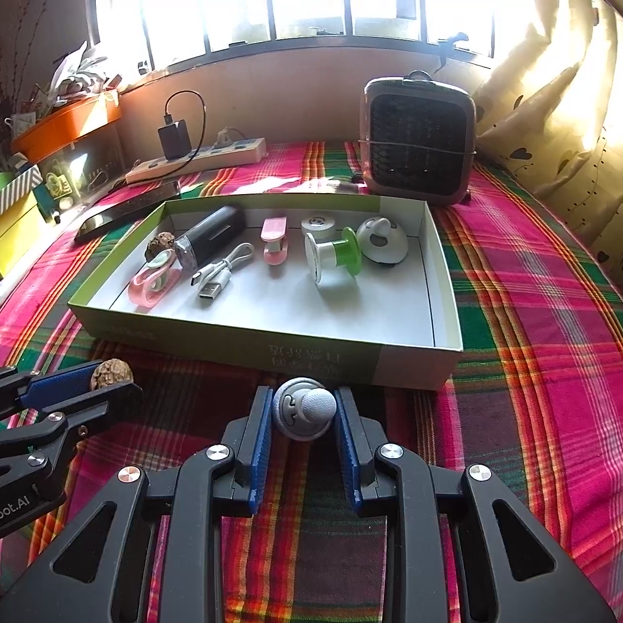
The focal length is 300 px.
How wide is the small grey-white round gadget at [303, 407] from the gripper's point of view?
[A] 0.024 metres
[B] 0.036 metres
[A]
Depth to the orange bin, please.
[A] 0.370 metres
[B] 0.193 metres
[A]
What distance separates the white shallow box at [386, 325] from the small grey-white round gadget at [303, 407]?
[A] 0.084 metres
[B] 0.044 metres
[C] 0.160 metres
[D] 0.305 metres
[A]
